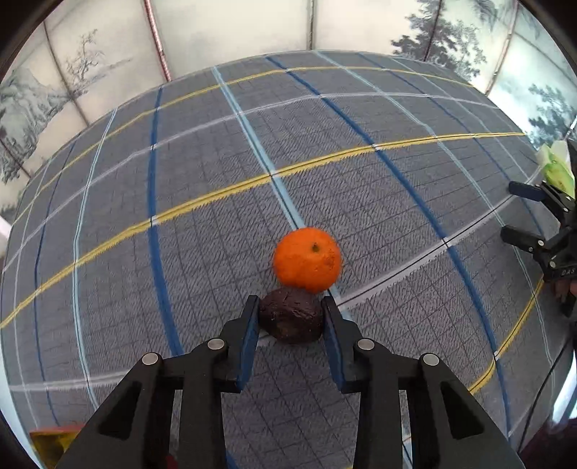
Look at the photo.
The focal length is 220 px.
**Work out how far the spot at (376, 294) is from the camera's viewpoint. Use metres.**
approximately 0.129 metres

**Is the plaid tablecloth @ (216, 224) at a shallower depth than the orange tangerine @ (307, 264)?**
no

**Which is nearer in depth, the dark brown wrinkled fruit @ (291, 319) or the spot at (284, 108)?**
the dark brown wrinkled fruit @ (291, 319)

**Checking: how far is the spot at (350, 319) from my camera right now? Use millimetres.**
approximately 123 millimetres

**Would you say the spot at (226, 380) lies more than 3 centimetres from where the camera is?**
yes

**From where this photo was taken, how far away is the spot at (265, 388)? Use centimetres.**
approximately 10.6 centimetres

